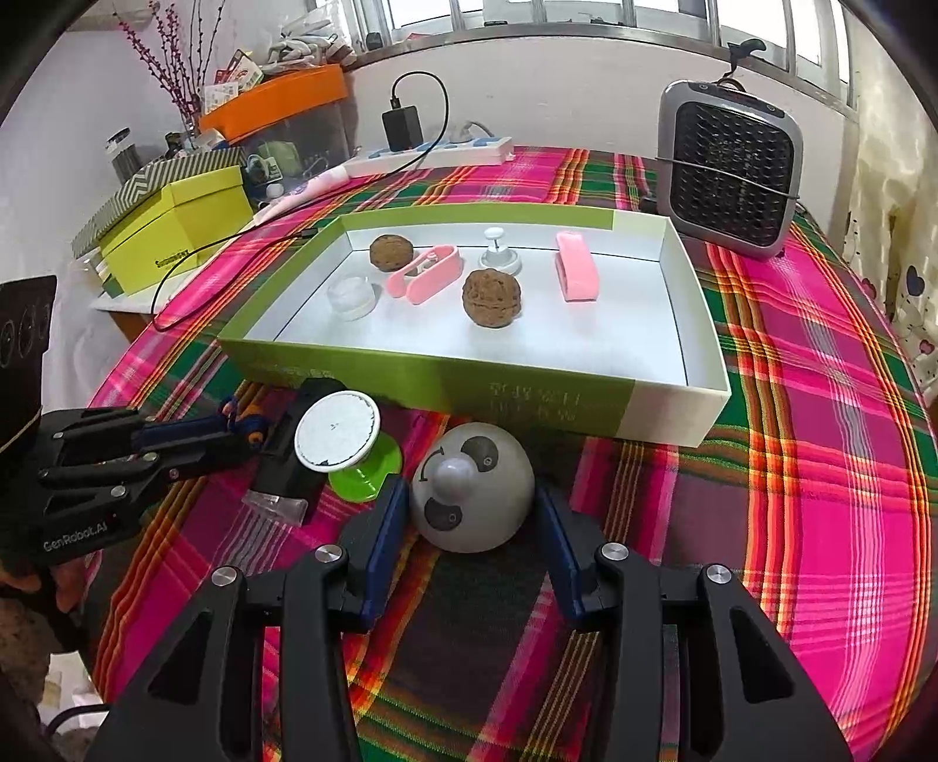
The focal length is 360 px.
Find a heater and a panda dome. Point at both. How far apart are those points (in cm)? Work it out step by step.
Heater: at (730, 175), depth ≈ 16.7 cm
Panda dome: at (472, 486), depth ≈ 10.8 cm
Offset across the image ≈ 25.9 cm
Depth offset = 16.7 - 10.8 = 5.9 cm
Distance = sqrt(offset across the image^2 + depth offset^2) = sqrt(25.9^2 + 5.9^2) = 26.6 cm
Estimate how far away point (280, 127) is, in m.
0.41
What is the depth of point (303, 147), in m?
0.47
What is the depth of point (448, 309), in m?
0.20
